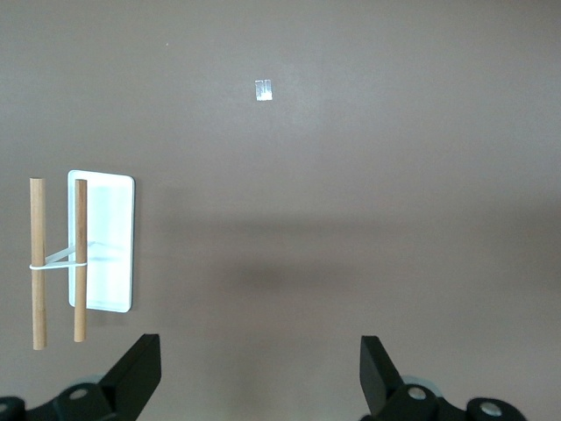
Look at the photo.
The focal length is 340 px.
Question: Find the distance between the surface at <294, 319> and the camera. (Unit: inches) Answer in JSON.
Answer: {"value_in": 23.3}

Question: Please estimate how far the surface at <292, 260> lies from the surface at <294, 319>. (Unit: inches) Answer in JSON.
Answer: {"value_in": 4.3}

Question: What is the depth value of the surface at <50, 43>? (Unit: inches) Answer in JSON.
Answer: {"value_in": 20.3}

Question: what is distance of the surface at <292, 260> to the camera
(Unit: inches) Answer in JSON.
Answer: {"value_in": 22.5}

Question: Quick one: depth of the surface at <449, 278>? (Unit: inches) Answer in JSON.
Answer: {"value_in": 22.6}

